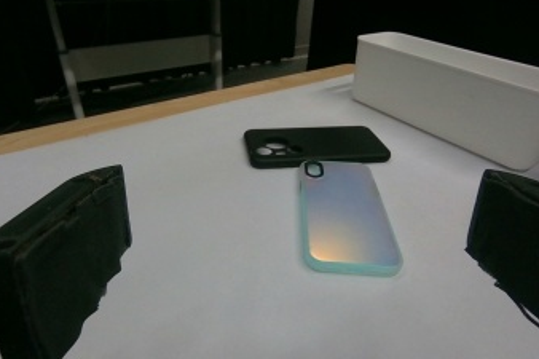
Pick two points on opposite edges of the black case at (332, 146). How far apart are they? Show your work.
Actual size ~ 16.4 cm
Endpoints: (246, 149), (385, 145)
Size in pixels = sqrt((385 - 246)**2 + (149 - 145)**2) = 139 px
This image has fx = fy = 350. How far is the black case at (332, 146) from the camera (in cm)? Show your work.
Depth = focal length * actual size / size in pixels = 350 * 16.4 / 139 = 41.3 cm
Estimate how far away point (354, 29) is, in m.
1.369
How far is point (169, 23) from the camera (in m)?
1.875
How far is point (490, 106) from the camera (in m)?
0.387
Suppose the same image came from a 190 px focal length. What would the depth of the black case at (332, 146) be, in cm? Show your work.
Depth = focal length * actual size / size in pixels = 190 * 16.4 / 139 = 22.4 cm
